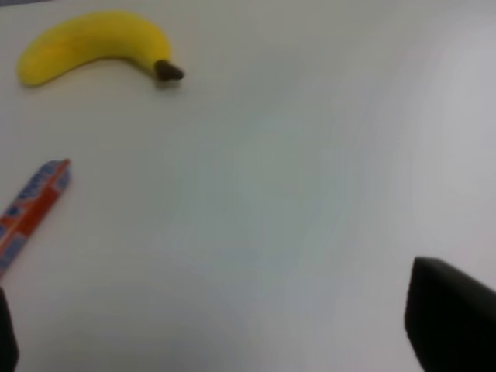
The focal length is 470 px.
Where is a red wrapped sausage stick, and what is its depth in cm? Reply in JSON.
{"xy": [31, 204], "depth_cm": 41.7}
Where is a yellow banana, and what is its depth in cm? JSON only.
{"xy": [94, 43], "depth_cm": 53.7}
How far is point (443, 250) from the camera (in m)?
0.38
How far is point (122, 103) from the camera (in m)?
0.51
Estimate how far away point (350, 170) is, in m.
0.43
